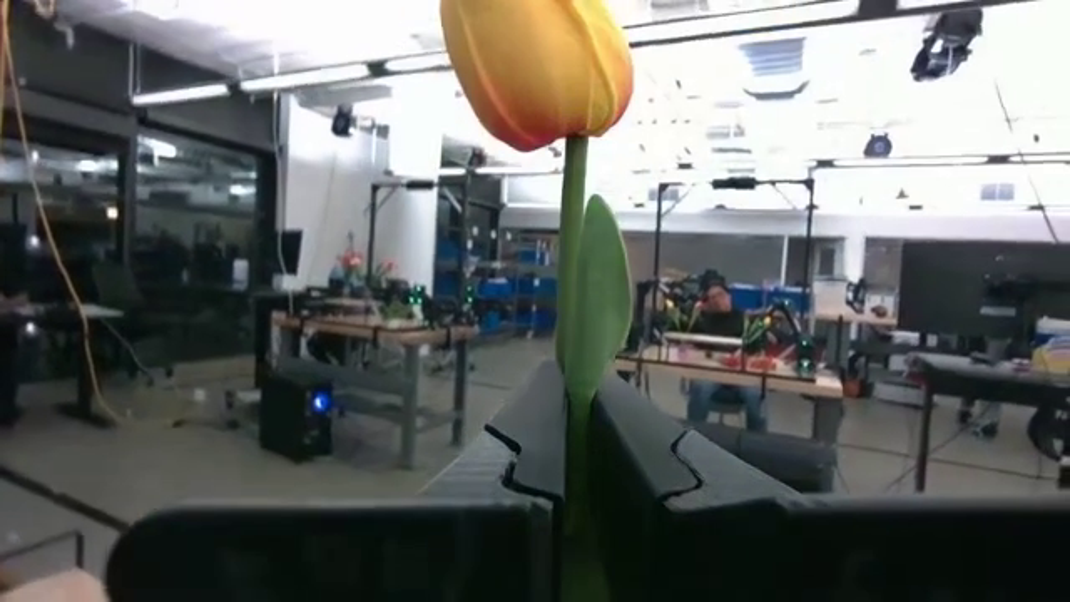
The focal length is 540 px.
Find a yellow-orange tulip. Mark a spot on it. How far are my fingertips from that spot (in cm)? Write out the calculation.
Where the fingertips would meet: pixel (584, 388), depth ≈ 10.9 cm
Yellow-orange tulip: pixel (540, 57), depth ≈ 8.9 cm
Forward = object depth − fingertip depth = 8.9 − 10.9 = -2.0 cm
Right of the fingertips ≈ -0.9 cm
Down from the fingertips ≈ -5.7 cm
Straight-line distance = √(forward² + right² + down²) = √((-2.0)² + (-0.9)² + (-5.7)²) = 6.1 cm
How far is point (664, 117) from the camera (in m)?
4.764
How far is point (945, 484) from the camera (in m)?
3.366
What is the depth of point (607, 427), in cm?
7.8
